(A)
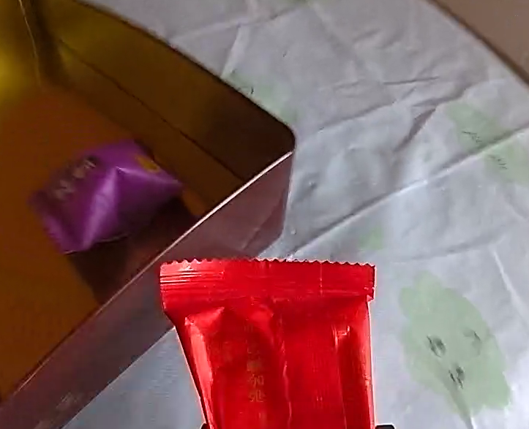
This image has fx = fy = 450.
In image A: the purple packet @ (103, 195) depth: 17.0cm.
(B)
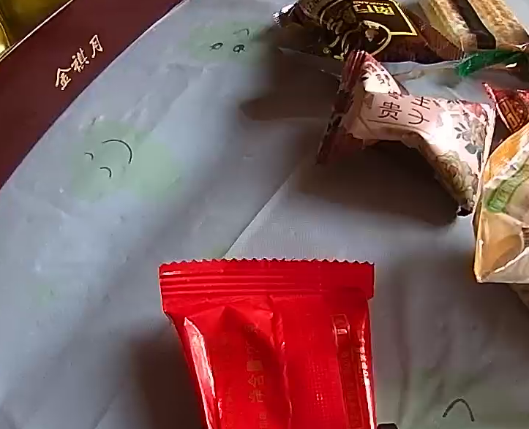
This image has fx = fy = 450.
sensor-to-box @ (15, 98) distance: 19.9cm.
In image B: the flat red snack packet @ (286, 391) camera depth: 10.1cm.
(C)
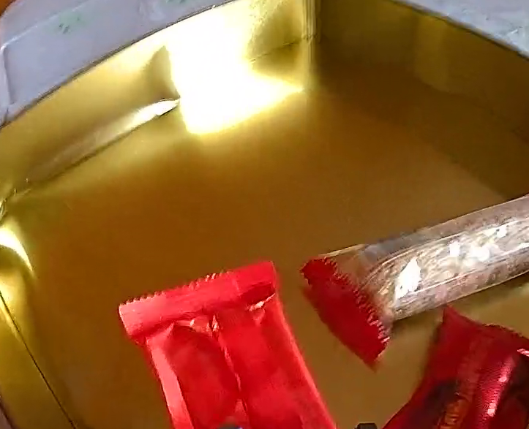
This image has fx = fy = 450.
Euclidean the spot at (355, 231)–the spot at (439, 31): 14.0cm.
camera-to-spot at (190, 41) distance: 26.0cm.
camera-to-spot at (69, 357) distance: 17.1cm.
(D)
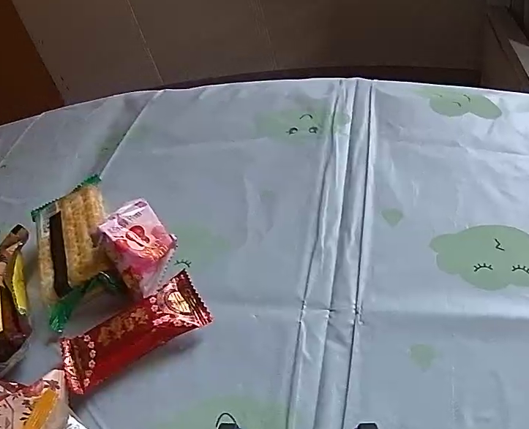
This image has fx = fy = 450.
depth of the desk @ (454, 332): 19.1cm.
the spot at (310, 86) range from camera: 36.0cm.
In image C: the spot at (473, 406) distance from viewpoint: 12.1cm.
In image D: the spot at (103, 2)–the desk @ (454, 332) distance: 141.1cm.
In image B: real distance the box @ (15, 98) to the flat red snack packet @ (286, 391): 19.4cm.
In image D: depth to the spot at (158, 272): 24.4cm.
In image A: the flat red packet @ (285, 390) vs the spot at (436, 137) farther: The spot at (436, 137).
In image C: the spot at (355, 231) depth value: 19.7cm.
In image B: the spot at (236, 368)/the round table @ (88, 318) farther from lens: The round table @ (88, 318).
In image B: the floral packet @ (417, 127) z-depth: 14.3cm.
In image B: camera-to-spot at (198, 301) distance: 11.2cm.
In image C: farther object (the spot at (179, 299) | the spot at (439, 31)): The spot at (439, 31).
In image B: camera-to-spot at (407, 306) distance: 13.5cm.
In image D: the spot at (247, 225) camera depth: 26.4cm.
